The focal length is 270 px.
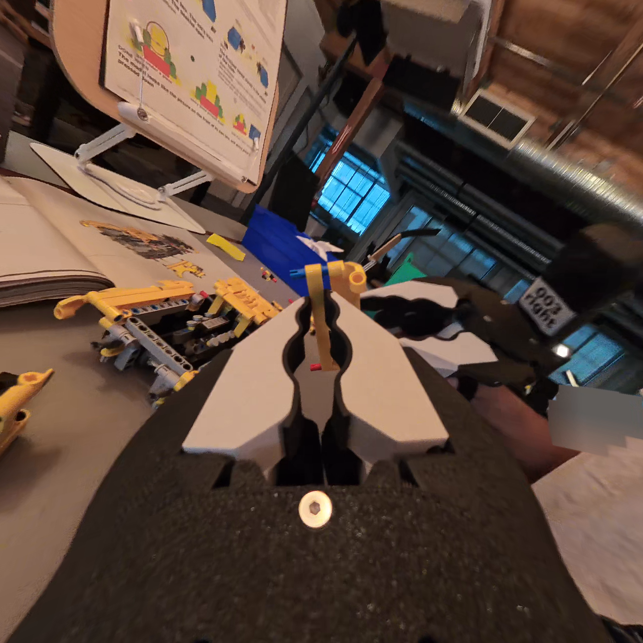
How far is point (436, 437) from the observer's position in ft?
0.218

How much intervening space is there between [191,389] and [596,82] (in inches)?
154.09

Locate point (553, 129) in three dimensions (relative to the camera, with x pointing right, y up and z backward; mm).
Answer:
(2821, 2344, -3286)

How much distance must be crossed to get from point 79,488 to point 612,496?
1.237 ft

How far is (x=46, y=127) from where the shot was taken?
138.4 centimetres

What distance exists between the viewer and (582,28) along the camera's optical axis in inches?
94.49

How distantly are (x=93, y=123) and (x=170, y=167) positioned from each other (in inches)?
74.57

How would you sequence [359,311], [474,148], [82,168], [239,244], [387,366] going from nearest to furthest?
[387,366] < [359,311] < [82,168] < [239,244] < [474,148]

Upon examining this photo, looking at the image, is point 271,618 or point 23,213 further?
point 23,213

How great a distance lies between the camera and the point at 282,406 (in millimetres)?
74

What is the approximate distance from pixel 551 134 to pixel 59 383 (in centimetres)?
463.9

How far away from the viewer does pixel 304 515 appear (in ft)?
0.161

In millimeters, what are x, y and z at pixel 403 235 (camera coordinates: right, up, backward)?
(501, 523, -1643)

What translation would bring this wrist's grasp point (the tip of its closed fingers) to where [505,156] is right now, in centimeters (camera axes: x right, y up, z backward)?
(209.9, 186.7, -291.9)

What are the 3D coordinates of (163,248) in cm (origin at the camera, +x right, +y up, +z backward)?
(-22.7, 10.4, -38.7)

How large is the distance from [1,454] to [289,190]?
5.210 ft

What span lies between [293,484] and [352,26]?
98.6 cm

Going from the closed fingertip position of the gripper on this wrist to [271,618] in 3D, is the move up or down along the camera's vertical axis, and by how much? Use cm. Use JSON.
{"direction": "down", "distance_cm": 5.6}

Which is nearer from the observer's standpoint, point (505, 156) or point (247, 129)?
point (247, 129)

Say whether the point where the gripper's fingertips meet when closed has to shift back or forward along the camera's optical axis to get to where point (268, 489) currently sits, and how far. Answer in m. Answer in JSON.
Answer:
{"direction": "back", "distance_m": 0.100}

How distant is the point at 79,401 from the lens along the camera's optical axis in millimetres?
162

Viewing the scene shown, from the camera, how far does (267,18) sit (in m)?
0.470

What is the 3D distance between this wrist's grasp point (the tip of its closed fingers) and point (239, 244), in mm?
595

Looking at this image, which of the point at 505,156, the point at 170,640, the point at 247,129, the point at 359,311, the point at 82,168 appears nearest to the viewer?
the point at 170,640

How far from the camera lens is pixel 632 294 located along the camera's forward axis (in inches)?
151.67

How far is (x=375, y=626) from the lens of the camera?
0.124 ft

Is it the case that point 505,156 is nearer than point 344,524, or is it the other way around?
point 344,524
